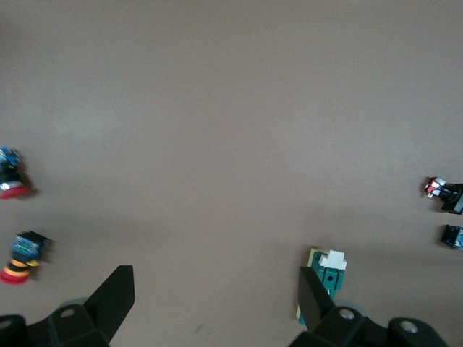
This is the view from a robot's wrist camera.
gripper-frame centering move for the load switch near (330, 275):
6 in right / 4 in down
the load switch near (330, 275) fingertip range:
13 in
